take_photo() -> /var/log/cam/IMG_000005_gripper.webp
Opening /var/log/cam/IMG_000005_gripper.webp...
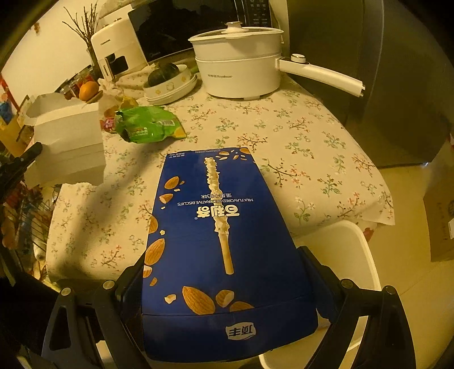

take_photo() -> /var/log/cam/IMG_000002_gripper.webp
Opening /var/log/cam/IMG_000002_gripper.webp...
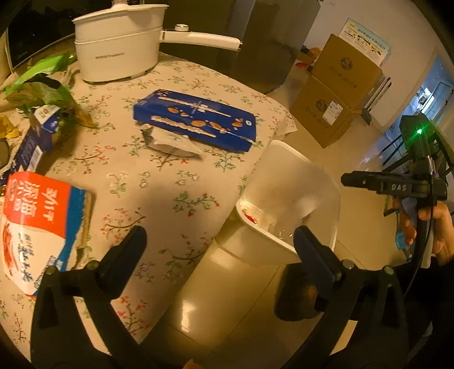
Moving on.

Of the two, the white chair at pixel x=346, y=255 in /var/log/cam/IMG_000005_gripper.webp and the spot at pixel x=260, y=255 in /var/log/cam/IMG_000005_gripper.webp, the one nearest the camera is the spot at pixel x=260, y=255 in /var/log/cam/IMG_000005_gripper.webp.
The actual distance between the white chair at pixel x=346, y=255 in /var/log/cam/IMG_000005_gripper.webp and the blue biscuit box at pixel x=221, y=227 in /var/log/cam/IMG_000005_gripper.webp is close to two hundred ninety-one millimetres.
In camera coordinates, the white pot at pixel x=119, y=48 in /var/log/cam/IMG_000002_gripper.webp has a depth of two hundred thirty-two millimetres.
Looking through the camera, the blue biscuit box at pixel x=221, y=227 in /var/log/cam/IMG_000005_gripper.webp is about one hundred seven millimetres away.
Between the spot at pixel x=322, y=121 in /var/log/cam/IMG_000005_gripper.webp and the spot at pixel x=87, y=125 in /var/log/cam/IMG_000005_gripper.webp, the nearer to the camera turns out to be the spot at pixel x=87, y=125 in /var/log/cam/IMG_000005_gripper.webp.
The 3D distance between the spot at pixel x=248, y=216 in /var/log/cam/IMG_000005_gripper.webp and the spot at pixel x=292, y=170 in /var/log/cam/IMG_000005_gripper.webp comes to one hundred seventy-nine millimetres.
